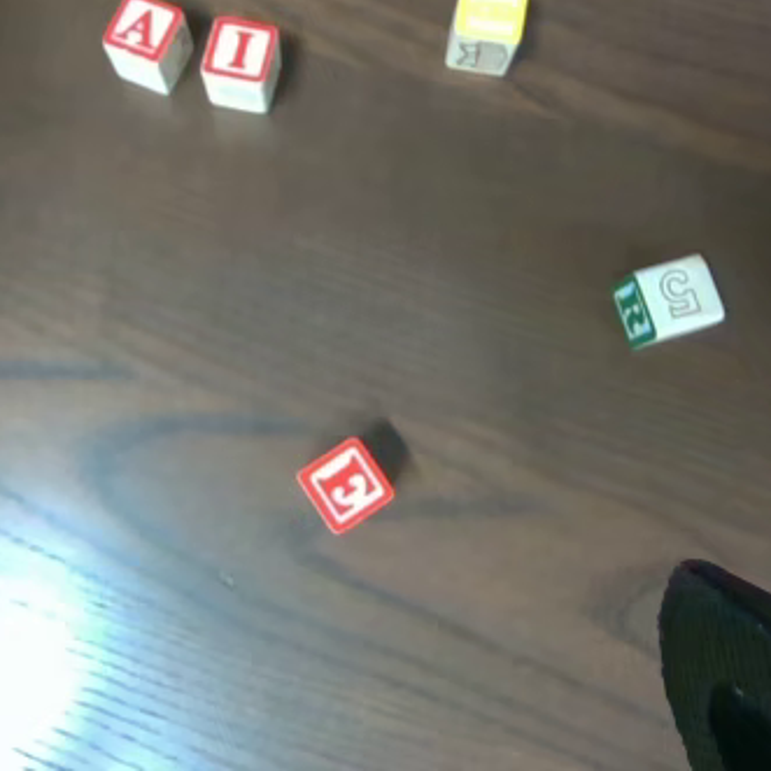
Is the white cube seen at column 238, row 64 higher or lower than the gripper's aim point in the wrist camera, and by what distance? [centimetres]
I'd say 4.6 centimeters up.
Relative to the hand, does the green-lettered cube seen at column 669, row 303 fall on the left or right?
From what I can see, right.
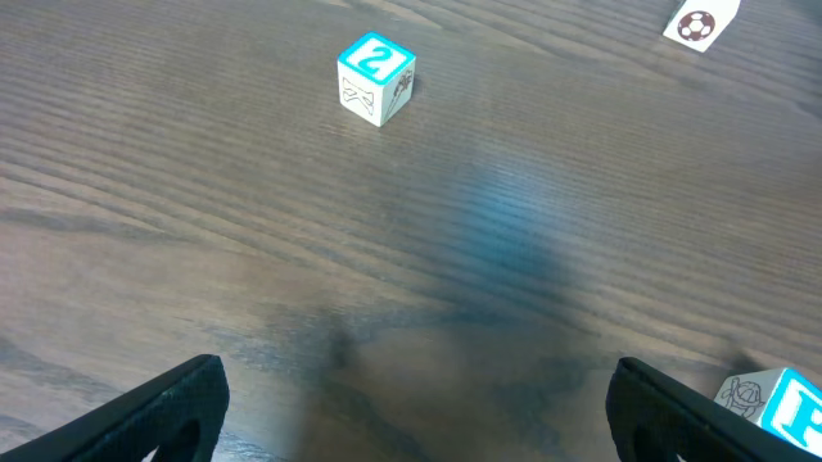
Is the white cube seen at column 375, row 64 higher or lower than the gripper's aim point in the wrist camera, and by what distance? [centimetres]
I'd say 5.6 centimeters up.
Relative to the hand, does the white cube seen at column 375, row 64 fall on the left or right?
From what I can see, left.
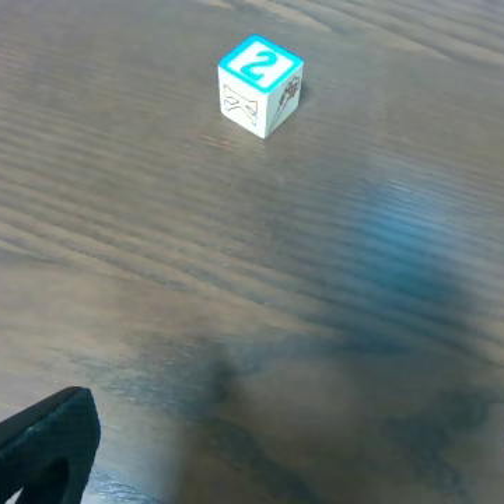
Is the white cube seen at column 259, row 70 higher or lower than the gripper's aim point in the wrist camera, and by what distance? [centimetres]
I'd say 5.6 centimeters up.
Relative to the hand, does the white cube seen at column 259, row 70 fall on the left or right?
From what I can see, left.
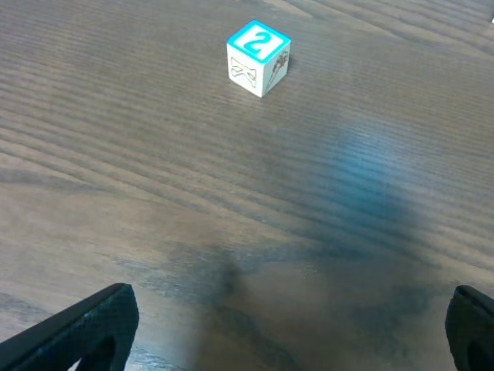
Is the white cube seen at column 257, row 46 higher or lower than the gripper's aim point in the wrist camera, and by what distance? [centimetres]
I'd say 5.6 centimeters up.
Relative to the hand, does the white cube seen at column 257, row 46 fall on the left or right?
From what I can see, left.
